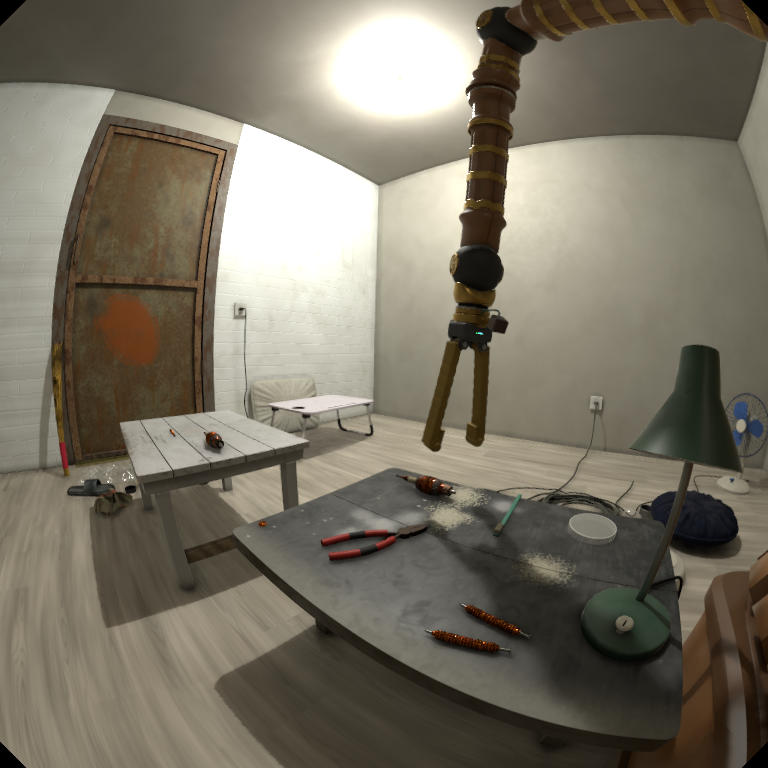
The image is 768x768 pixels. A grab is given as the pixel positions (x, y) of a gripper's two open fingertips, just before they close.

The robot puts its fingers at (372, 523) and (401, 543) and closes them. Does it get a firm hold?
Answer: No

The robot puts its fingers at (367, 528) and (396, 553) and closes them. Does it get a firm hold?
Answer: Yes

